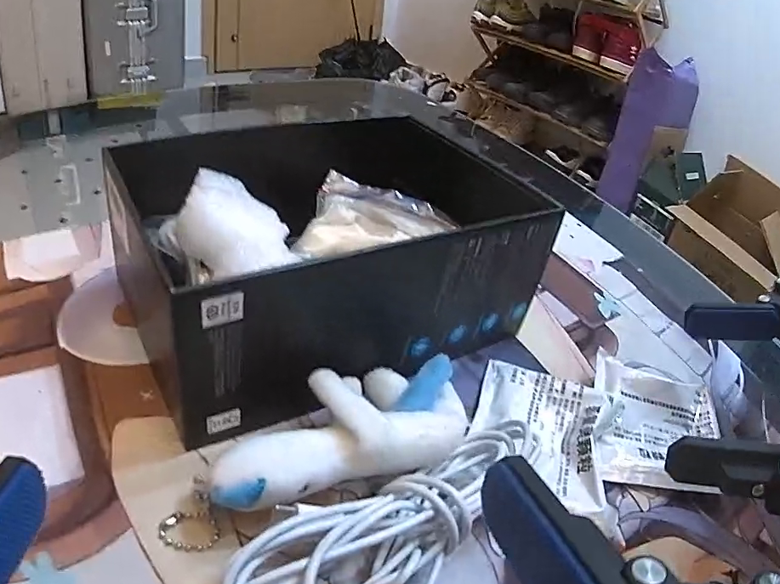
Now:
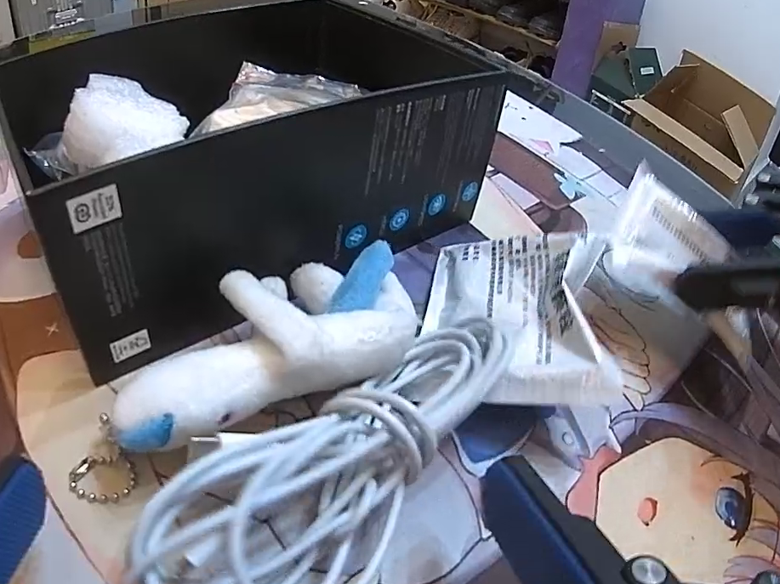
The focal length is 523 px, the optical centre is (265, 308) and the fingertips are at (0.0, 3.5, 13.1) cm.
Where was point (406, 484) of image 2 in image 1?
[444, 554]
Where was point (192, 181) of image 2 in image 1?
[302, 294]
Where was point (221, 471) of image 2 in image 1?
[299, 531]
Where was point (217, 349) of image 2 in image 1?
[302, 432]
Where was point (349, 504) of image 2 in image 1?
[398, 566]
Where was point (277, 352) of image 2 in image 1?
[352, 439]
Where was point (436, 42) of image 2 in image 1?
[504, 174]
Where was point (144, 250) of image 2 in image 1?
[251, 345]
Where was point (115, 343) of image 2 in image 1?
[211, 418]
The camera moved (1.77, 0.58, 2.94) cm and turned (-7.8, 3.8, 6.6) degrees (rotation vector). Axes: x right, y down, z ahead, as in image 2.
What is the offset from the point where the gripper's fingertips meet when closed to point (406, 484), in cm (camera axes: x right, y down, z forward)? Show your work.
In image 1: (444, 554)
Lens distortion: too large to triangulate
Depth ≈ 12.4 cm
Right of the camera ≈ 3.6 cm
Down from the camera ≈ 4.5 cm
Offset = (right, down, depth) − fingertips = (3.6, 4.5, 12.4) − (0.0, 3.5, 13.1) = (3.6, 1.0, -0.7) cm
Would closing now pinch that exact spot? maybe
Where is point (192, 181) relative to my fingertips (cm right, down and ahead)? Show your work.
In image 1: (302, 294)
Lens distortion: small
Corrected for the turn = (302, 294) rotated by (7.8, -3.8, -6.6) degrees = (262, 220)
Parallax in x = 262 − 192 = 70 px
Pixels from centre = 262 − 265 = -3 px
Depth = (focal length × move right − pixels from centre × move ahead) / parallax = (523 × 1.77 − (-3) × 2.94) / 70 = (925.71 − (-8.82)) / 70 = 934.53 / 70 = 13.4 cm
Right of the camera = (x − centre x) × depth / focal length = (192 − 265) × 13.4 / 523 = -1.9 cm
Down from the camera = (y − centre y) × depth / focal length = (181 − 308) × 13.4 / 523 = -3.3 cm
Offset = (right, down, depth) − fingertips = (-1.9, -3.3, 13.4) − (0.0, 3.5, 13.1) = (-1.9, -6.8, 0.3) cm
Would closing now pinch that exact spot? no
